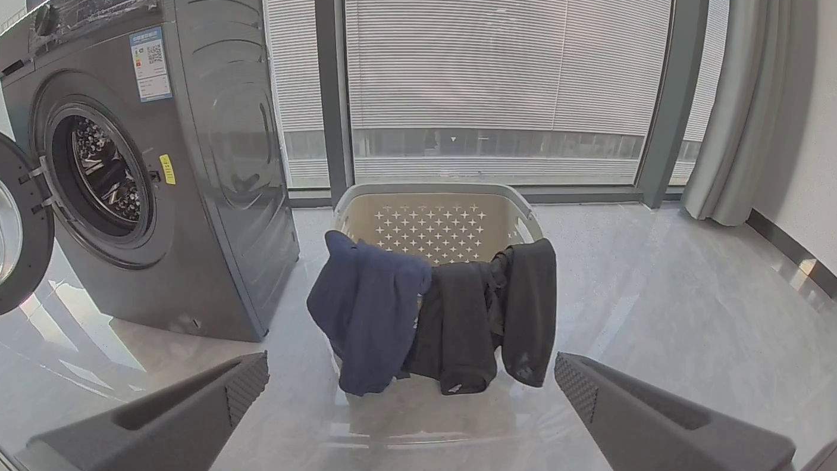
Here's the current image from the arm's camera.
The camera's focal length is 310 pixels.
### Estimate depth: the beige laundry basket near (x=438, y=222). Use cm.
It's 73.0 centimetres away.

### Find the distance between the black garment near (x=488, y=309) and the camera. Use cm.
It's about 48.2 centimetres away.

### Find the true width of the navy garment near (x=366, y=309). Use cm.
I'd put it at 18.9 centimetres.

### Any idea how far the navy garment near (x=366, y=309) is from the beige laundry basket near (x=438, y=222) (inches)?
It comes to 12.5 inches.

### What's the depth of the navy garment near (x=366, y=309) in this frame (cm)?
Roughly 47.3 centimetres from the viewpoint.

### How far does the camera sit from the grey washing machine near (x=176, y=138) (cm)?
Estimated at 42.9 centimetres.

